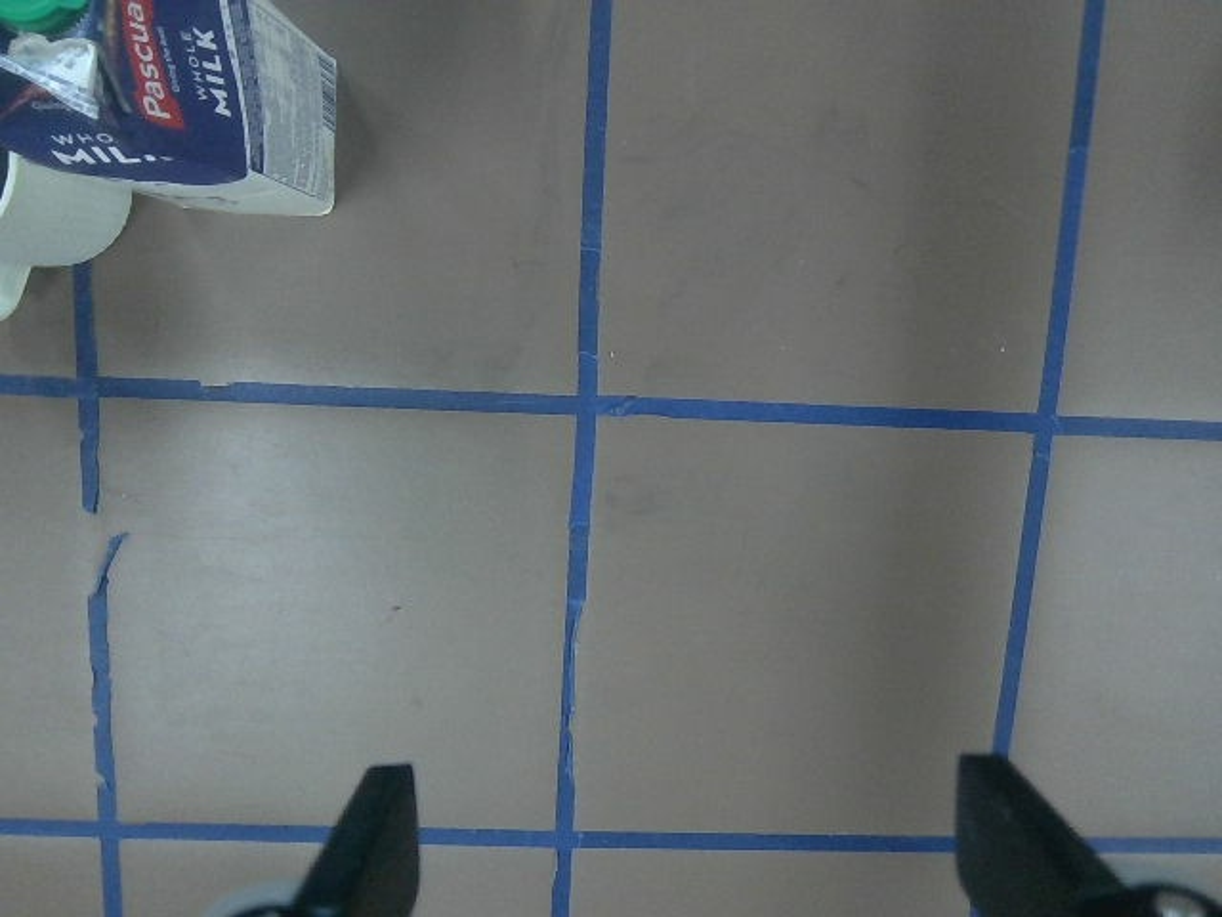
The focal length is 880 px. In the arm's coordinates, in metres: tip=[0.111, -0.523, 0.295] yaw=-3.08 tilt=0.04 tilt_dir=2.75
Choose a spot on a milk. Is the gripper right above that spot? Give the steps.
Milk: pixel (193, 107)
Where the gripper would land: (621, 509)
Error right in the picture ≈ -0.145 m
Error up in the picture ≈ 0.161 m
Picture right, in the arm's axes = (cos(yaw), sin(yaw)) = (cos(-3.08), sin(-3.08)) = (-0.998, -0.062)
Picture up, in the arm's axes = (-sin(yaw), cos(yaw)) = (0.062, -0.998)
Move = error right × picture right + error up × picture up = -0.145 × (-0.998, -0.062) + 0.161 × (0.062, -0.998) = (0.155, -0.152) m
New position = tip + move = (0.111, -0.523) + (0.155, -0.152) = (0.266, -0.675) m
Length of the move = √(0.155² + (-0.152)²) = 0.217 m
Lined up (within 0.02 m)? 0.217 ≥ 0.02, so no
